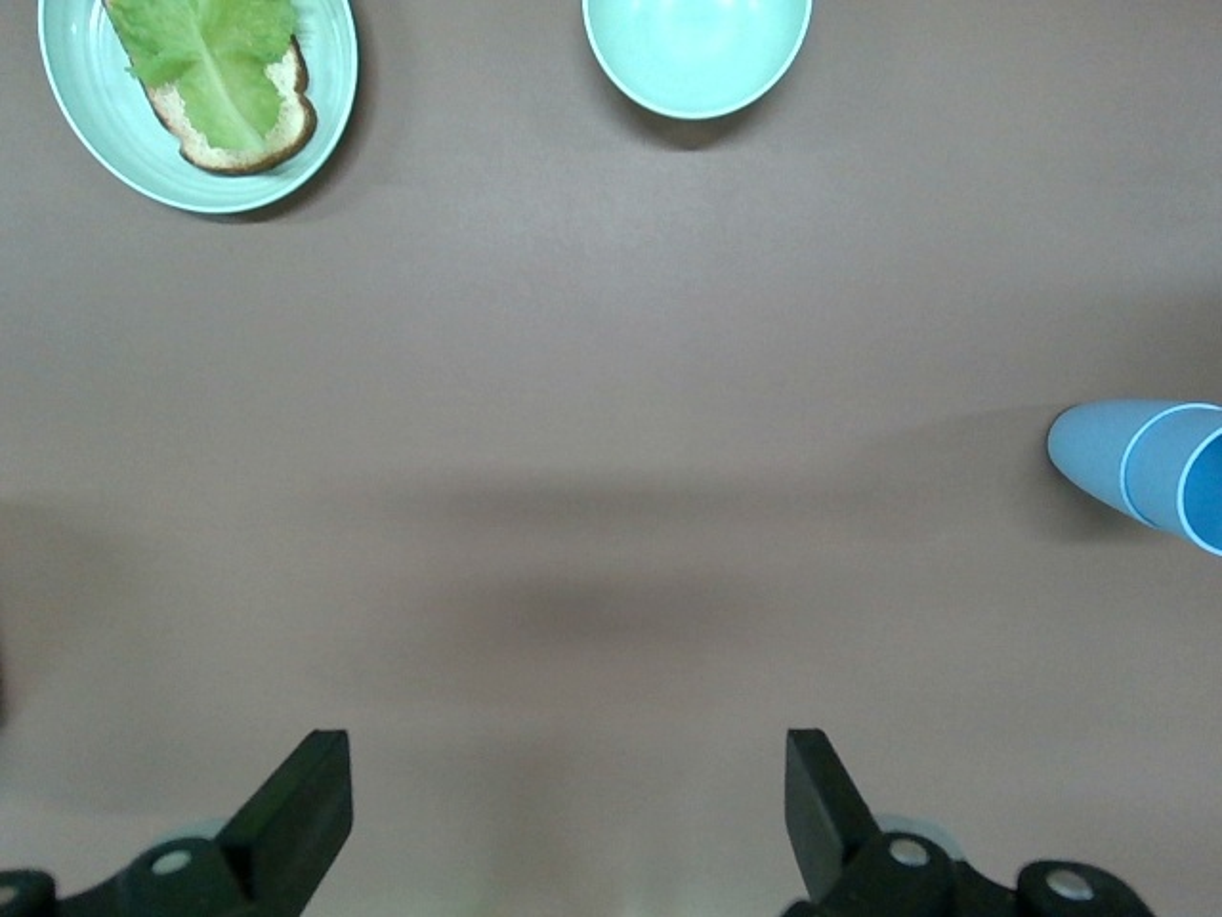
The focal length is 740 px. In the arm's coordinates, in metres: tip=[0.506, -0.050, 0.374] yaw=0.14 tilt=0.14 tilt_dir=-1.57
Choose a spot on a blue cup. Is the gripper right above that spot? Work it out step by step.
Blue cup: at (1142, 457)
Spot straight below the gripper: (612, 434)
Error right in the image ~ 0.310 m
Error up in the image ~ 0.000 m
Image right, in the arm's axes = (cos(yaw), sin(yaw)) = (cos(0.14), sin(0.14)) = (0.990, 0.140)
Image up, in the arm's axes = (-sin(yaw), cos(yaw)) = (-0.140, 0.990)
Move = error right * image right + error up * image up = 0.310 * (0.990, 0.140) + 0.000 * (-0.140, 0.990) = (0.307, 0.043) m
New position = tip + move = (0.506, -0.050) + (0.307, 0.043) = (0.813, -0.007) m
Length of the move = sqrt(0.307**2 + 0.043**2) = 0.310 m
Lined up (within 0.02 m)? 0.310 >= 0.02, so no
